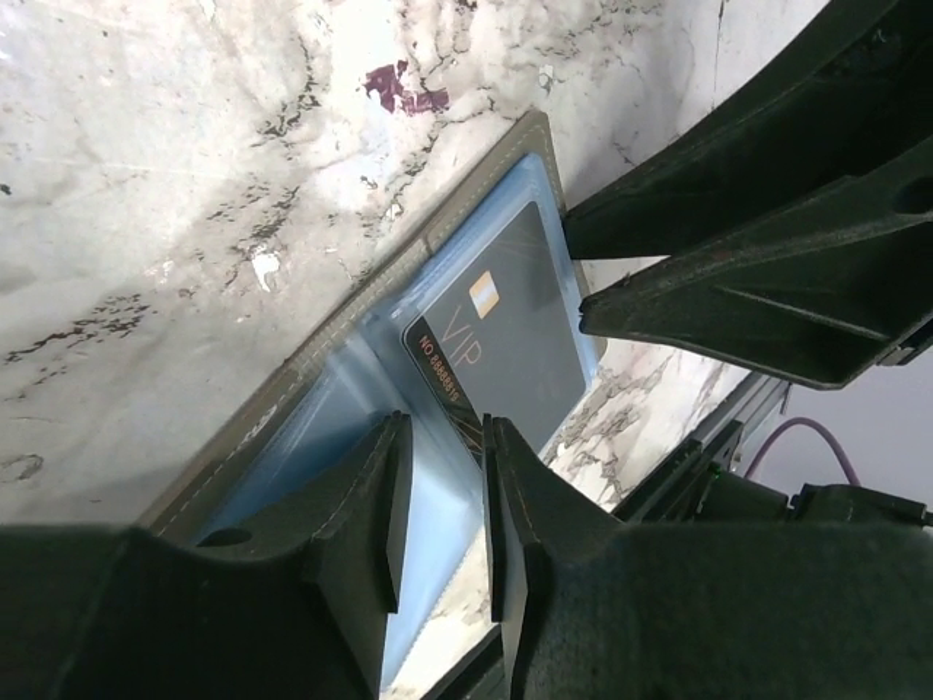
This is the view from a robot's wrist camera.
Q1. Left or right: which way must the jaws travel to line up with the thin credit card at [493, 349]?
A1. right

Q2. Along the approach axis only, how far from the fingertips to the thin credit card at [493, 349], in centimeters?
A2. 2.4 cm

